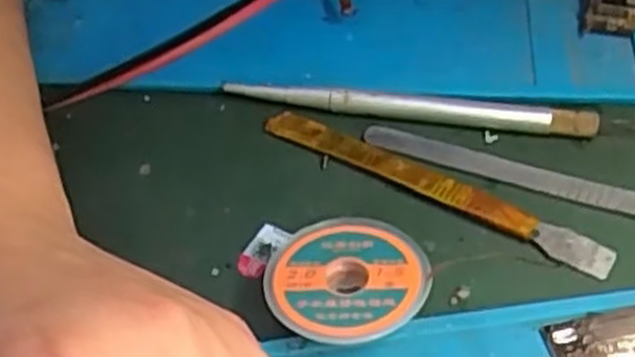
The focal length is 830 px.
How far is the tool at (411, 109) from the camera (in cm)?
28.2
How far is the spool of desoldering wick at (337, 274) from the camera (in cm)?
23.6
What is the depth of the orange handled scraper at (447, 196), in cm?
26.4
